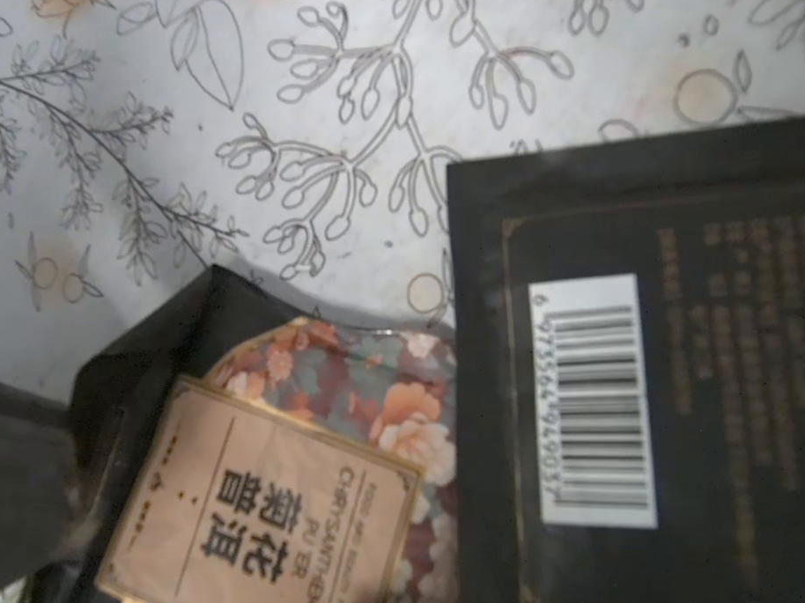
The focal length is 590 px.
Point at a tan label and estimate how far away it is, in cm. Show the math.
Pixel: (255, 541)
Endpoints: (137, 483), (388, 579)
Apparent size = sqrt((388 - 137)^2 + (579 - 483)^2) = 269 px
True size ≈ 4.7 cm
Distance from the camera = focal length * true size / apparent size = 590 * 4.7 / 269 = 10.3 cm
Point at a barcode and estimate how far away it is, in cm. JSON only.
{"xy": [585, 314], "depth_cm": 9.6}
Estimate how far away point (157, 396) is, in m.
0.109
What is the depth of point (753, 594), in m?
0.081
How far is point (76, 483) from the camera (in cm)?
8.7
